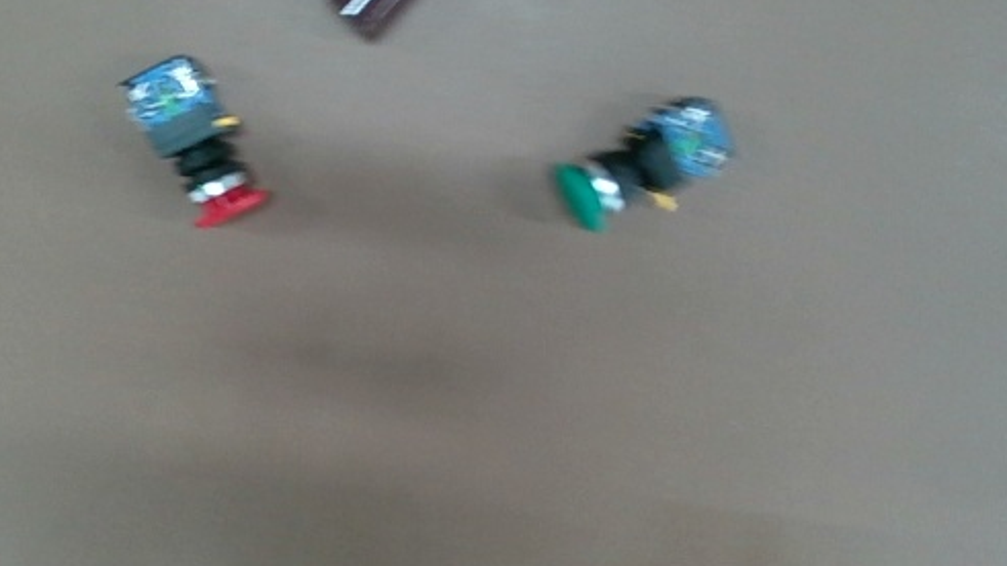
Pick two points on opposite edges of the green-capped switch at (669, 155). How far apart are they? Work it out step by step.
Real size ≈ 8.3 cm
Endpoints: (569, 212), (724, 124)
Apparent size = sqrt((724 - 569)^2 + (212 - 124)^2) = 178 px
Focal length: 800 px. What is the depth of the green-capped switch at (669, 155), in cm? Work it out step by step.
Distance = focal length * real size / apparent size = 800 * 8.3 / 178 = 37.3 cm
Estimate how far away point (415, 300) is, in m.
0.429
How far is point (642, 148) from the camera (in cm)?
38.6
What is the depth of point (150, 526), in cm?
47.0
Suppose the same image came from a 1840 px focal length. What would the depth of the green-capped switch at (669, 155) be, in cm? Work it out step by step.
Distance = focal length * real size / apparent size = 1840 * 8.3 / 178 = 85.8 cm
